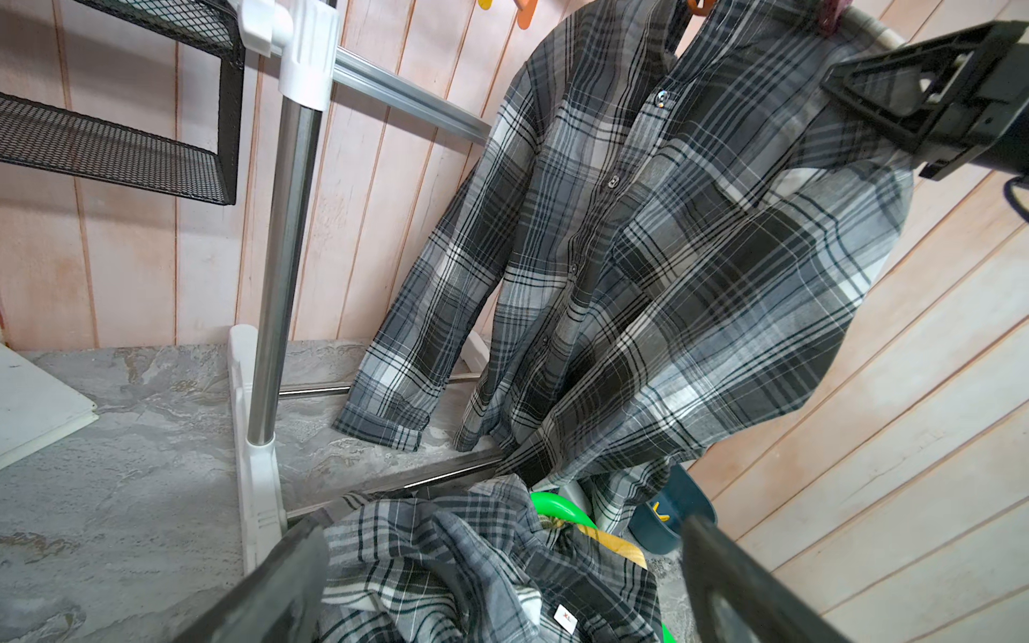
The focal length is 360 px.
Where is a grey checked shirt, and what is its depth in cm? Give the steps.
Pixel: (677, 210)
Edge pixels: (482, 158), (838, 348)
Apparent span = √((838 − 482)² + (348 − 158)²) = 404 px
Actual span ≈ 37.7 cm
Depth = focal length × actual span / apparent span = 360 × 37.7 / 404 = 33.6 cm
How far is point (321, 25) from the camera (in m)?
0.196
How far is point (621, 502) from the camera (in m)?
0.444
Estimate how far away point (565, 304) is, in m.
0.432
